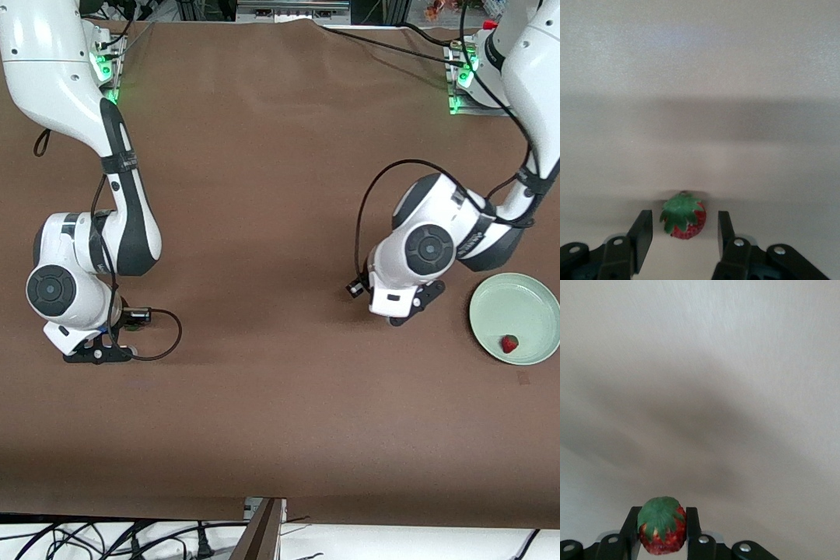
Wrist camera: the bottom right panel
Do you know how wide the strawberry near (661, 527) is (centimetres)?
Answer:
2.7 centimetres
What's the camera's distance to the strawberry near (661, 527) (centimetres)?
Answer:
12.8 centimetres
